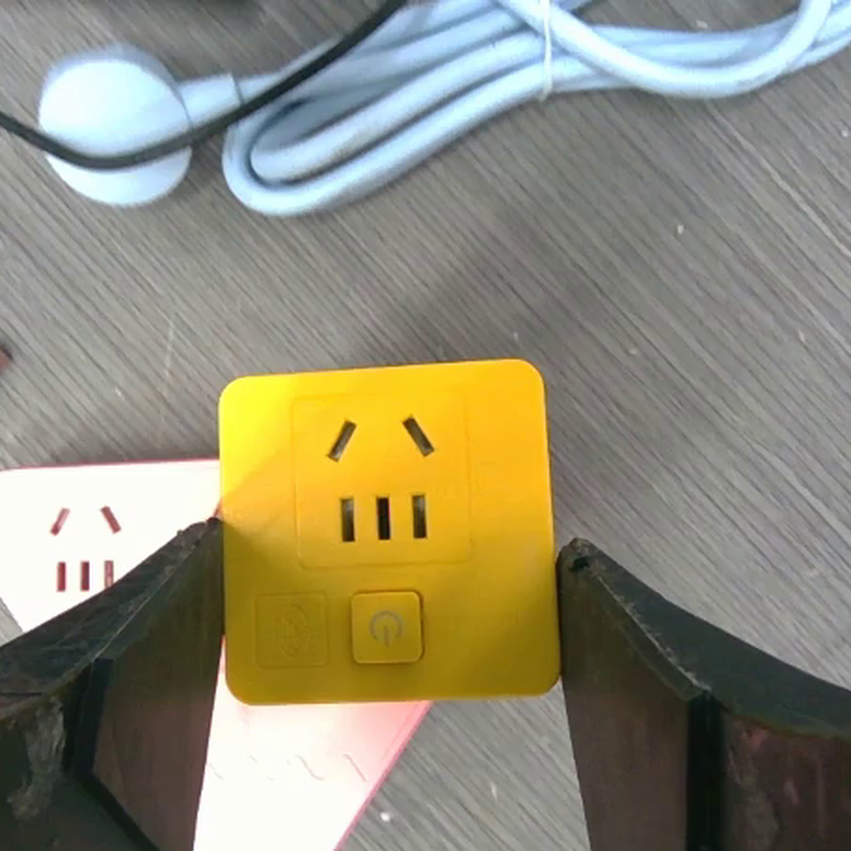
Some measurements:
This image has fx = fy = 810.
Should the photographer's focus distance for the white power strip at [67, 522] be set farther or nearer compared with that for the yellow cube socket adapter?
farther

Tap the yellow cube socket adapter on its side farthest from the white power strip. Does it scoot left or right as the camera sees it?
left

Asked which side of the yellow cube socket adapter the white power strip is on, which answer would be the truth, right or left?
left

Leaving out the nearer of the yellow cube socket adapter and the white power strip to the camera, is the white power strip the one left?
yes

